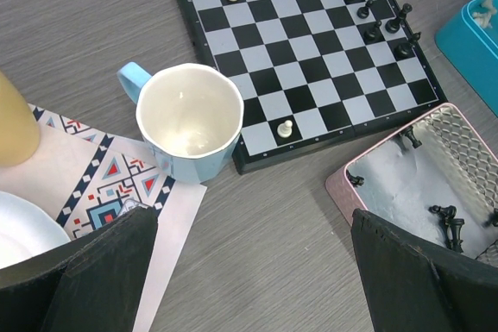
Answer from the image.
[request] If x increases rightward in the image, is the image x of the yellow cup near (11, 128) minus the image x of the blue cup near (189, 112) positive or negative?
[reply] negative
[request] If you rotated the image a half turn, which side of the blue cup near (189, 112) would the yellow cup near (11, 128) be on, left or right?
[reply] right
